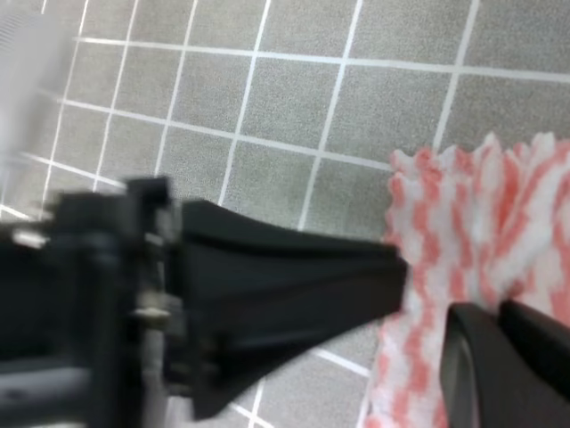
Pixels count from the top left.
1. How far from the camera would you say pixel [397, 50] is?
0.206 metres
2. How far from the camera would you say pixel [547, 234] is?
0.171 metres
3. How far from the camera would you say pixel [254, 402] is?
0.234 metres
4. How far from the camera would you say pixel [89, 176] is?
0.312 metres
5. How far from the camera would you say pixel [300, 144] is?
0.230 metres
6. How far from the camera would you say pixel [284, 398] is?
0.226 metres
